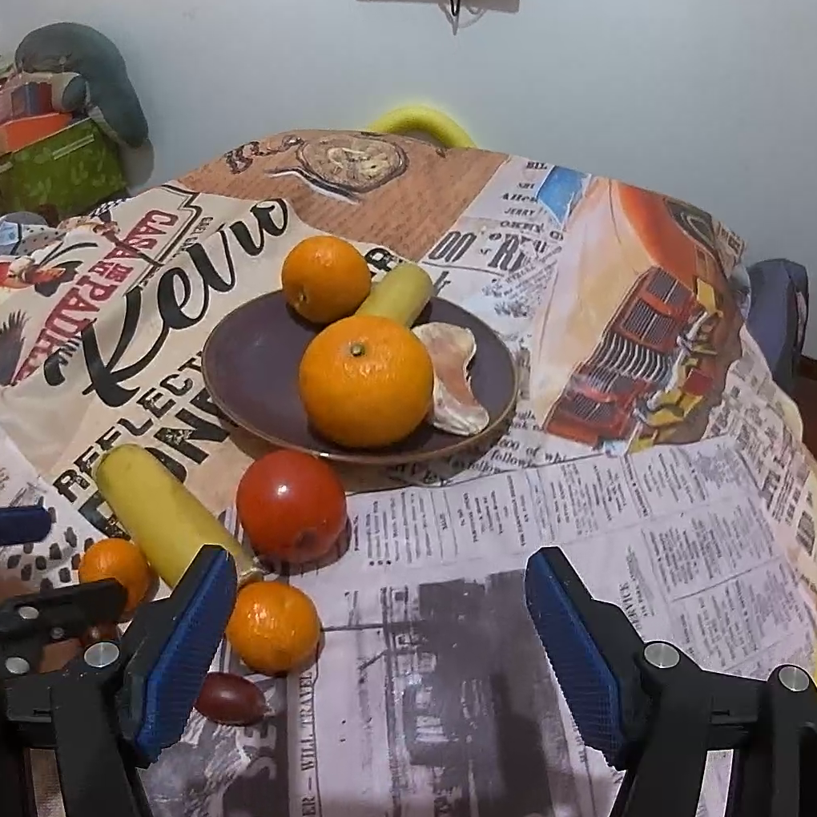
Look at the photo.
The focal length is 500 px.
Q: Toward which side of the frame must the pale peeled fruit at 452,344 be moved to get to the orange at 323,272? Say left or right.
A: left
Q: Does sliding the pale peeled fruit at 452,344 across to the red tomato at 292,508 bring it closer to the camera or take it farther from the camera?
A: closer
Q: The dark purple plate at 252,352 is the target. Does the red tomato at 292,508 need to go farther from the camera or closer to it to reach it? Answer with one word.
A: farther
